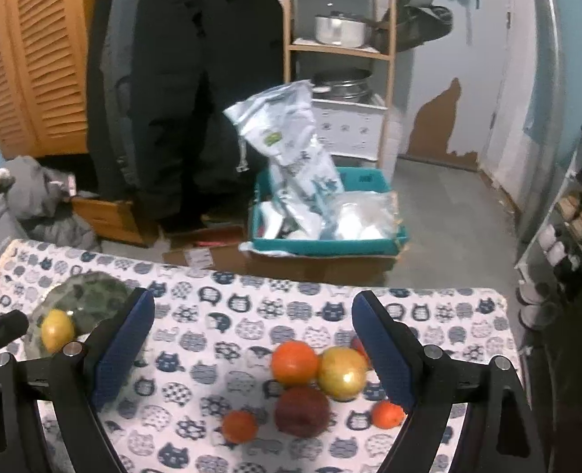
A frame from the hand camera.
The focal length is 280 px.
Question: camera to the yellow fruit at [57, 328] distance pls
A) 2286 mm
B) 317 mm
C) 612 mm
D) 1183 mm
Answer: B

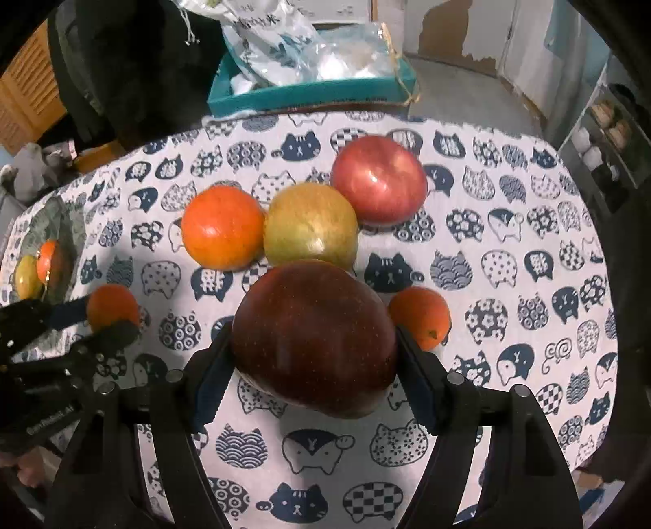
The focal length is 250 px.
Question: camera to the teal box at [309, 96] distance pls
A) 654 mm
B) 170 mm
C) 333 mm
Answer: C

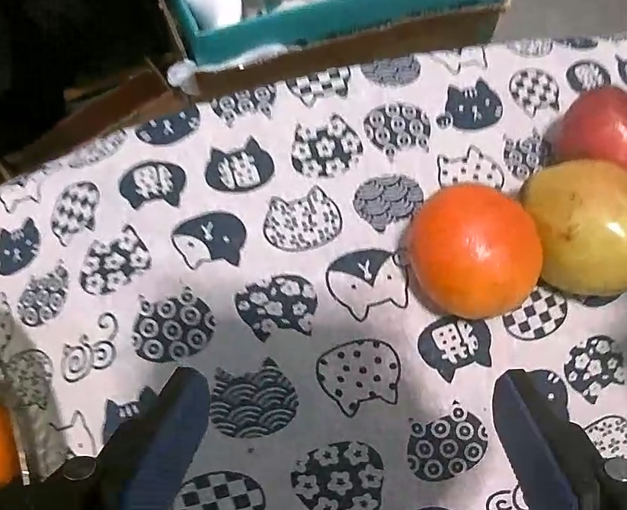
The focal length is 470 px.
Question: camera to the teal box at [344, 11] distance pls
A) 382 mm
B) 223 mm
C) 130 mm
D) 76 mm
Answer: A

